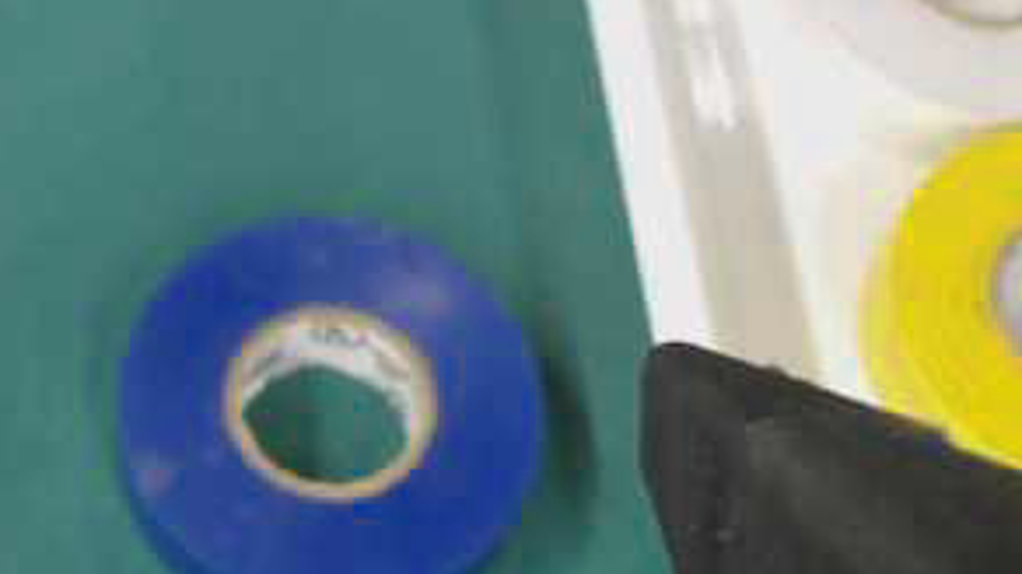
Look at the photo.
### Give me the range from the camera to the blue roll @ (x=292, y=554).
Roughly 14.9 in from the viewpoint.

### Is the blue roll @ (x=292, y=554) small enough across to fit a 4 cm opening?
No.

